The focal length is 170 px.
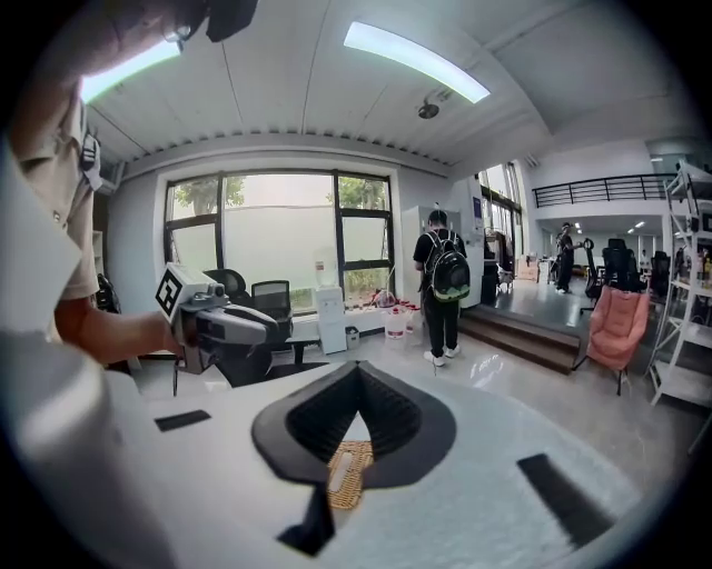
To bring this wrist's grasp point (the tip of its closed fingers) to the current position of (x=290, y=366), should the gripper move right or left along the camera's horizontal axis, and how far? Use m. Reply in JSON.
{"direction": "left", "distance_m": 0.453}

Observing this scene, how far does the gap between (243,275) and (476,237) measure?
428.8cm

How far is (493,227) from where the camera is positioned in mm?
3691

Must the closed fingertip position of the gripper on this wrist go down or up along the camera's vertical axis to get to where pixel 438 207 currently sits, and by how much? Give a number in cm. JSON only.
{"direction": "up", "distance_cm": 107.1}

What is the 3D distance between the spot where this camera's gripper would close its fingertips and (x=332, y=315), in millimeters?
1912

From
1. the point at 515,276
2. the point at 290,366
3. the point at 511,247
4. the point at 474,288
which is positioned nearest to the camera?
the point at 290,366

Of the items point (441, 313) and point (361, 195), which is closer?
point (441, 313)

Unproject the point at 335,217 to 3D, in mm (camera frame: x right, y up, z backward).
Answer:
(-356, 911, -2411)

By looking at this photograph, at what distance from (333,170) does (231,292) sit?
2324mm

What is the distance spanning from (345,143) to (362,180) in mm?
680

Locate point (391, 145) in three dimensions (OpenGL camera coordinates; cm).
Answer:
(48.0, 200.9, -211.2)

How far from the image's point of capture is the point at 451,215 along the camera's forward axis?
2291 mm

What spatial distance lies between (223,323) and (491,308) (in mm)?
3176

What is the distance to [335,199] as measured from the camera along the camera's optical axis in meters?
2.381

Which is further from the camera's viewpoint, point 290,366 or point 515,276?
point 515,276

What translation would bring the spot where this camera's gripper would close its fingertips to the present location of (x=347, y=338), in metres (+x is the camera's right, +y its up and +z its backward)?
(-0.141, -0.723, -1.961)

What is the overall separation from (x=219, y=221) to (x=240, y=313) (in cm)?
252.3

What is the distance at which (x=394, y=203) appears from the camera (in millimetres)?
2568

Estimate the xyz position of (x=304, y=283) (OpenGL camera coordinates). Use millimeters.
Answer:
(-807, -88, -2390)

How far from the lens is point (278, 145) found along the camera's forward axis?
1664mm

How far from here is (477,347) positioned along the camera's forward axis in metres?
1.776

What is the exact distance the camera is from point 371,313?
7.908ft

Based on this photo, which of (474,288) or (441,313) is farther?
(474,288)

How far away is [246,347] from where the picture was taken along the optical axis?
0.713 ft

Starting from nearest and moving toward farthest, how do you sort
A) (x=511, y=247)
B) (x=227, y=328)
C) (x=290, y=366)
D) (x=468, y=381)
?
(x=227, y=328), (x=290, y=366), (x=468, y=381), (x=511, y=247)

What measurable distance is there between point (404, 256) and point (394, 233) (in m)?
0.474

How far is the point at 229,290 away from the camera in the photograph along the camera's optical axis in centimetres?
82.1
